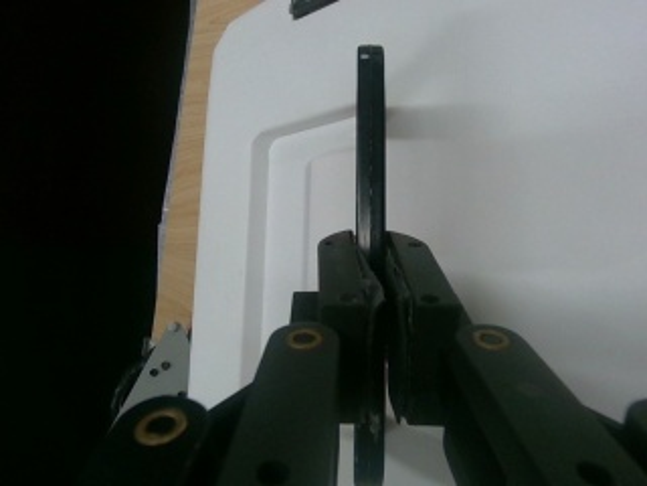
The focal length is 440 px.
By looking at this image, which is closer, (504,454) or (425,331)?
(504,454)

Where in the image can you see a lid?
[559,203]

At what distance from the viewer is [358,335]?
0.262 feet

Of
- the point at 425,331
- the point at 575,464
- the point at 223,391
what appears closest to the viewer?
the point at 575,464

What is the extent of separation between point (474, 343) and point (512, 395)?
0.54 inches

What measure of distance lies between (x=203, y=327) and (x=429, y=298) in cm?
19.9

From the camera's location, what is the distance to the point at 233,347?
0.236 meters

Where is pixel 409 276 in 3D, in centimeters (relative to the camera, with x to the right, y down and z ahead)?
(1.7, 0.7, 8.7)

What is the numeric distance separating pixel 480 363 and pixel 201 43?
417 millimetres

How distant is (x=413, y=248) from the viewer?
0.343 feet

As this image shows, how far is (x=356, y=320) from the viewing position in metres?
0.079

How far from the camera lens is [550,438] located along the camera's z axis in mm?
52

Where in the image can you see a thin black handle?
(368, 142)

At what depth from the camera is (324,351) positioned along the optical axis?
0.072 m

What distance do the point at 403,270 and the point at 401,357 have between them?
0.059ft

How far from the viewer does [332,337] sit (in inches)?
2.95

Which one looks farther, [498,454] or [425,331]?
[425,331]

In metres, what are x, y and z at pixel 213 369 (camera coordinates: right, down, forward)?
(-0.061, 0.070, 0.244)

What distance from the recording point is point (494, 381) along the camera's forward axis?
62mm
